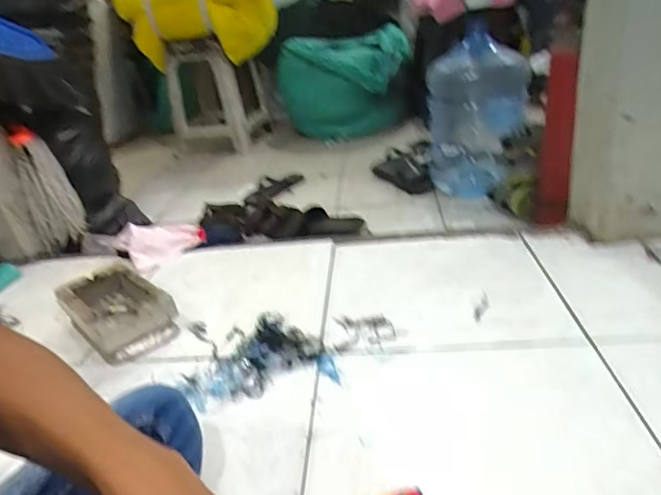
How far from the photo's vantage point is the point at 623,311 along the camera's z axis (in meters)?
0.71

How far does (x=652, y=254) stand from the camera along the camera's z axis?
0.85 metres

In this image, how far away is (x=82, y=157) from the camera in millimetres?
1352

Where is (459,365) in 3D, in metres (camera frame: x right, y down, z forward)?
(0.182, 0.168, 0.671)

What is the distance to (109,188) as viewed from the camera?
145.8 centimetres

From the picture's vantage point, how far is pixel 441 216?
4.147ft

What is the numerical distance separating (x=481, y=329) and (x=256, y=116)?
59.76 inches

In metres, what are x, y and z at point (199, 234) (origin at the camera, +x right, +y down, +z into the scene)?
(-0.309, -0.031, 1.116)

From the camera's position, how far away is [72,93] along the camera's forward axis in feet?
3.70

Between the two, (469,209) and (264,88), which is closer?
(469,209)

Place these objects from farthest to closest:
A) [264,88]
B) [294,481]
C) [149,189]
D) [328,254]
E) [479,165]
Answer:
[264,88], [149,189], [479,165], [328,254], [294,481]

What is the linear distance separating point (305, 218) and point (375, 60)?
2.721 feet

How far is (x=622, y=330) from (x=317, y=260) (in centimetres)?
54.7

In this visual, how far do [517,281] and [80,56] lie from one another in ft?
4.10

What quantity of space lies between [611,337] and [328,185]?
94.8cm

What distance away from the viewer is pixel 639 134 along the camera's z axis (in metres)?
0.87

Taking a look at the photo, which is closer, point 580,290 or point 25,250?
point 580,290

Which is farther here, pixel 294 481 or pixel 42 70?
pixel 42 70

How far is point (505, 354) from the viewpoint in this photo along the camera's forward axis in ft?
2.24

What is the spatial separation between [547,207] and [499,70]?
15.16 inches

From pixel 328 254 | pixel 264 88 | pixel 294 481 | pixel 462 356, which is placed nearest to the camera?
pixel 294 481

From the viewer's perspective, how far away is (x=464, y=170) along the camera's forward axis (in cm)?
131.0

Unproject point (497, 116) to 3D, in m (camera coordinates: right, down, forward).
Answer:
(0.432, -0.341, 1.228)
